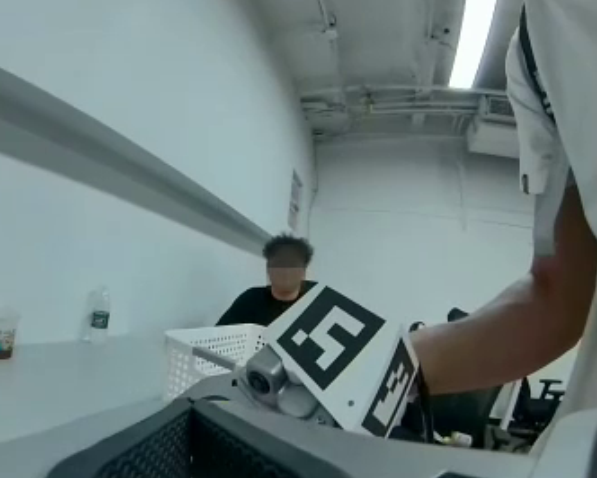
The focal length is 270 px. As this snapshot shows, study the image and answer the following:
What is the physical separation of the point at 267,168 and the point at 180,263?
0.971 meters

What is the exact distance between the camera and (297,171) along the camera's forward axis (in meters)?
2.686

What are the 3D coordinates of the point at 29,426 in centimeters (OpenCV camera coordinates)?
(-42.5, 32.9, 23.9)

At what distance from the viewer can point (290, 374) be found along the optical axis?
16.3 centimetres

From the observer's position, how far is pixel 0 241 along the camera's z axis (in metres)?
0.432

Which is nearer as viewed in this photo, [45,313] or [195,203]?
[45,313]

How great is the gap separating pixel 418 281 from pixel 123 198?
9.462 feet

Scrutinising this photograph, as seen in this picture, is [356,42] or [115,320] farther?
[356,42]

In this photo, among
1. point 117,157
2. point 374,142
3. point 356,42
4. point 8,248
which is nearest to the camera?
point 8,248

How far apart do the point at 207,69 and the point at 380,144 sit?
8.234 feet

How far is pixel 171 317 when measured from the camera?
1.216 metres

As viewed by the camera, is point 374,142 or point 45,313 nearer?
point 45,313

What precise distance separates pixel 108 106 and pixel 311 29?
1.871 m

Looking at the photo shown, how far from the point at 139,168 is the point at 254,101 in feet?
3.324

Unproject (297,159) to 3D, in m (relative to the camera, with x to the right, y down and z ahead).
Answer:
(0.013, -0.763, 2.676)

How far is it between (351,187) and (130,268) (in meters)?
2.732

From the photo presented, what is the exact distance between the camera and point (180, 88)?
3.193 ft

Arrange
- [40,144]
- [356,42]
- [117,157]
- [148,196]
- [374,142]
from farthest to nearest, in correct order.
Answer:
[374,142] → [356,42] → [148,196] → [117,157] → [40,144]

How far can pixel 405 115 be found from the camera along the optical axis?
10.363ft

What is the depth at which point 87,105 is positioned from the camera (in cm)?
56.3

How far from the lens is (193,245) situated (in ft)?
4.483

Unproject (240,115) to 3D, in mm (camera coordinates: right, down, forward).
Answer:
(-292, -706, 1488)

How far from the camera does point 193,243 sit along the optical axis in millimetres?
1365
